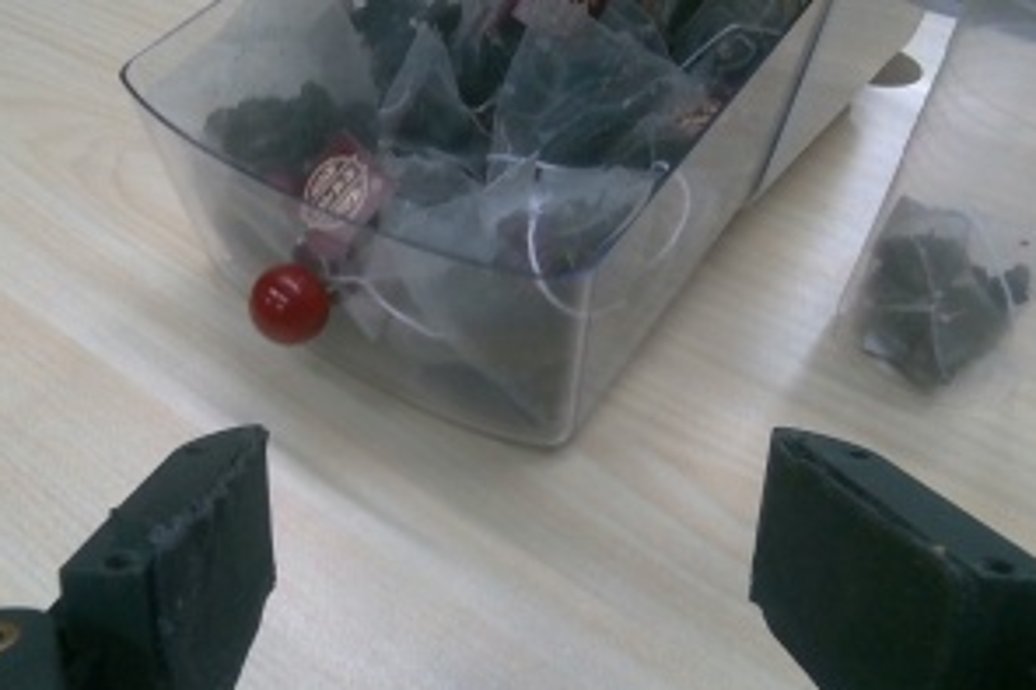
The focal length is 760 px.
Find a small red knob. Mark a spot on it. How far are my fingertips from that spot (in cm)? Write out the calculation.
Where the fingertips would meet: at (503, 464), depth ≈ 11.2 cm
Small red knob: at (288, 302), depth ≈ 15.9 cm
Forward = object depth - fingertip depth = 15.9 - 11.2 = 4.7 cm
Right of the fingertips ≈ -4.1 cm
Down from the fingertips ≈ -3.1 cm
Total distance = √(forward² + right² + down²) = √(4.7² + (-4.1)² + (-3.1)²) = 7.0 cm
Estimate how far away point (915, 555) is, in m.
0.070
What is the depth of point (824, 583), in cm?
8.4
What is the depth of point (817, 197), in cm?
25.7
